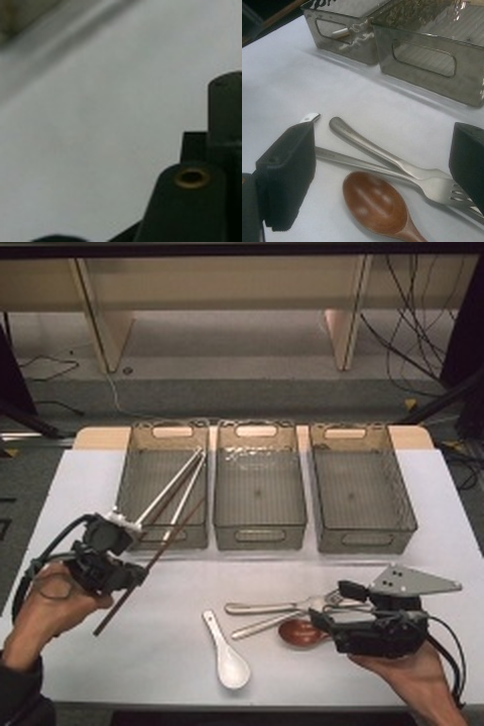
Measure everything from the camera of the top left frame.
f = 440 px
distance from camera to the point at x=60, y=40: 21.9 cm.
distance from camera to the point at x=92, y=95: 21.4 cm.
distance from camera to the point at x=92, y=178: 21.0 cm.
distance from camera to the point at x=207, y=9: 20.7 cm.
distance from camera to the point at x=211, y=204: 6.4 cm.
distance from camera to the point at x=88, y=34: 21.7 cm.
